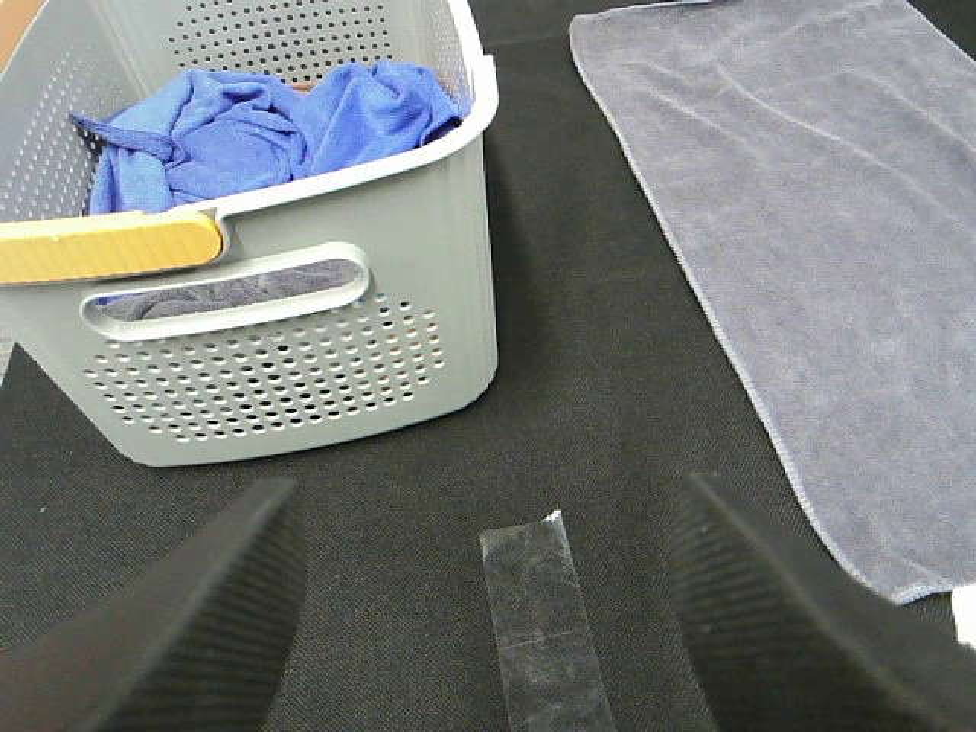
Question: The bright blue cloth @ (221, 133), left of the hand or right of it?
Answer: left

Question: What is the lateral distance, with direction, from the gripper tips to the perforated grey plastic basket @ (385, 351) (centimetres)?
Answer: 4.7 centimeters to the left

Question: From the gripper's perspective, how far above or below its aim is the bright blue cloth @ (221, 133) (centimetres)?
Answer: 1.8 centimeters up

